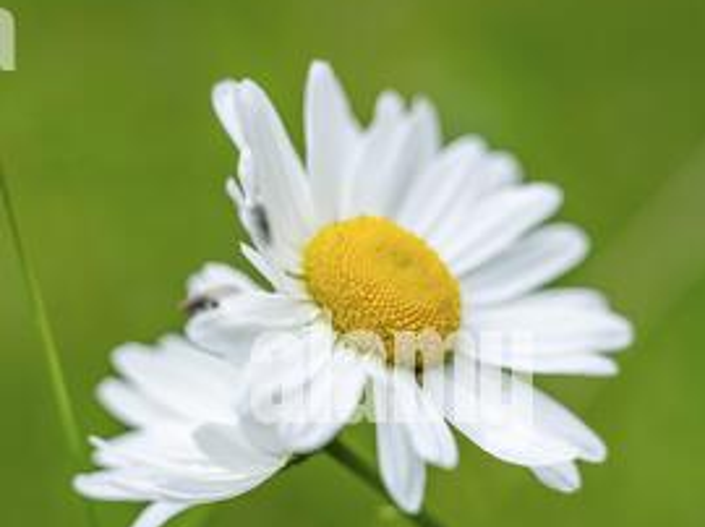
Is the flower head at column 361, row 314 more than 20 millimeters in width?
Yes
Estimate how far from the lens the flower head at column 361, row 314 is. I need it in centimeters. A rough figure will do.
The flower head at column 361, row 314 sits about 19 centimeters away.
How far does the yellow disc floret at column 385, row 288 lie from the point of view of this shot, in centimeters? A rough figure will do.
Estimated at 19 centimeters.
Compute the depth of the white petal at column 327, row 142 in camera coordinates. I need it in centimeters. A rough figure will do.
Roughly 20 centimeters.
